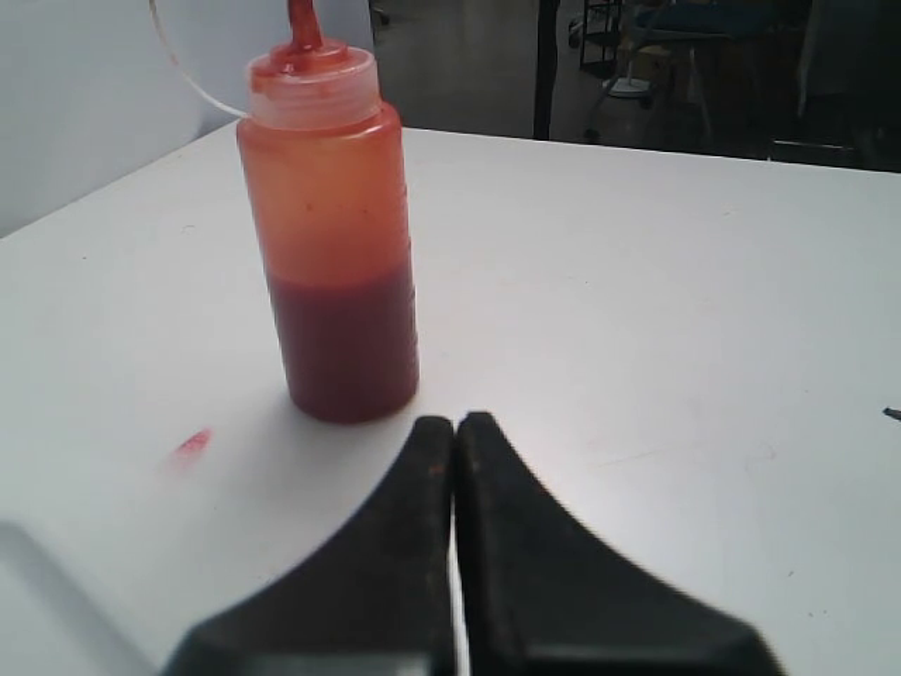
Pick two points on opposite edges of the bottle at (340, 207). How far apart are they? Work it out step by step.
True size ≈ 6.5 cm
Edge pixels: (256, 225), (406, 194)
Apparent size = sqrt((406 - 256)^2 + (225 - 194)^2) = 153 px
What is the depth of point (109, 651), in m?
0.251
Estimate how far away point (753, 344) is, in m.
0.394
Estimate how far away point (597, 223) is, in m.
0.532
